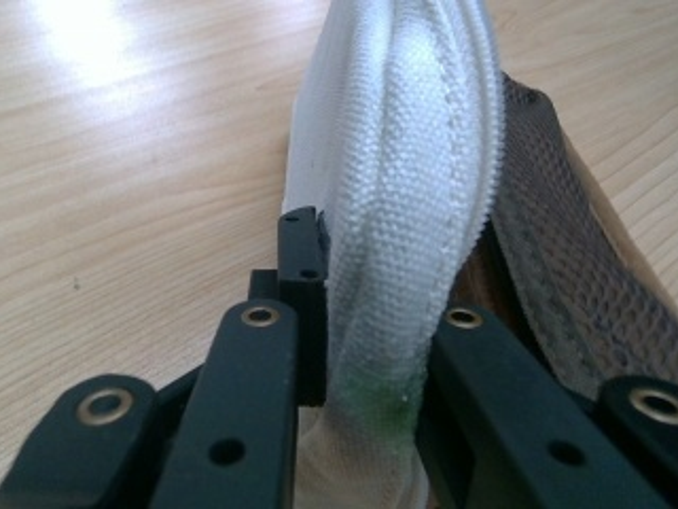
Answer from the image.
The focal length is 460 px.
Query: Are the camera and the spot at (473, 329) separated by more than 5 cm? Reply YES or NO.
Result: YES
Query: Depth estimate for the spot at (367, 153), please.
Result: Approximately 7.6 cm.
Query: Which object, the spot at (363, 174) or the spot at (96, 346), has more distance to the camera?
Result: The spot at (96, 346) lies farther out.
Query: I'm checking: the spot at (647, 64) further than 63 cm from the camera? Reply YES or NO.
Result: NO
